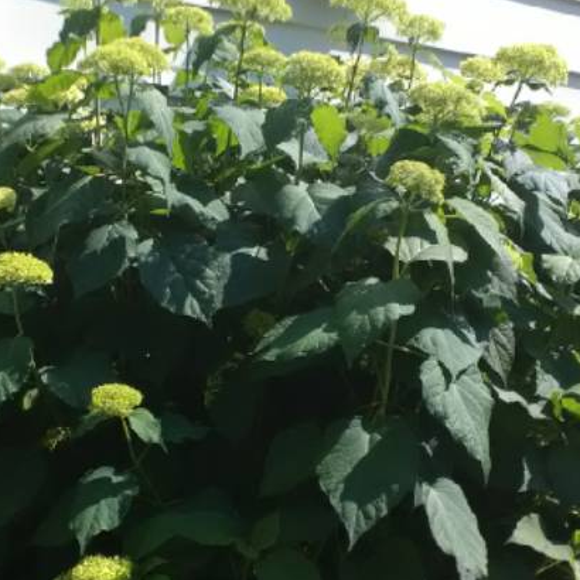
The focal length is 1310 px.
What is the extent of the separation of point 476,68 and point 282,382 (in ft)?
2.57

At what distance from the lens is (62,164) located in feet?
8.09

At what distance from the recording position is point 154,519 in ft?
6.68

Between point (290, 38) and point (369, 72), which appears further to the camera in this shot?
point (290, 38)

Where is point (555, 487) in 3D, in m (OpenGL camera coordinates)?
(0.46, -0.34, -2.27)

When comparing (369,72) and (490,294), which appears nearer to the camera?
(490,294)

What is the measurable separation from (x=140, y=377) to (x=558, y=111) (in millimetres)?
1226

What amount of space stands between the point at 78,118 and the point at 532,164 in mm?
887

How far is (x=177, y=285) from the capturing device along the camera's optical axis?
2.20 m

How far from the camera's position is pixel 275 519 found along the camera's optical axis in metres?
2.04

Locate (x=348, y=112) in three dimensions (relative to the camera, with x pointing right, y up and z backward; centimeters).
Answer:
(12, 35, -261)

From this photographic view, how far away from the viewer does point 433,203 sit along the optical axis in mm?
2135

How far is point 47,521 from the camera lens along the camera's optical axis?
2121 mm

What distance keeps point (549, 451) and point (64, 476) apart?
0.86m

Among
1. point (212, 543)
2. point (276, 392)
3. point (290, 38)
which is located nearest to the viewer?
point (212, 543)

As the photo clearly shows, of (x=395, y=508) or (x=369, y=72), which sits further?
(x=369, y=72)

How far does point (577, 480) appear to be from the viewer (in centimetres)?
226

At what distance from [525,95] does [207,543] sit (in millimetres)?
2897

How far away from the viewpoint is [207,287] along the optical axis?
7.22ft

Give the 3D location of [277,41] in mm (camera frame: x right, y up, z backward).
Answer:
(-35, 702, -3732)

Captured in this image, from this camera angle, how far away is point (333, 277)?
2.34 metres

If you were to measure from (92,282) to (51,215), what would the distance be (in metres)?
0.16

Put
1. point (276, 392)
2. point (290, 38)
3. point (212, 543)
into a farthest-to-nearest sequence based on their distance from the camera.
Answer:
point (290, 38)
point (276, 392)
point (212, 543)
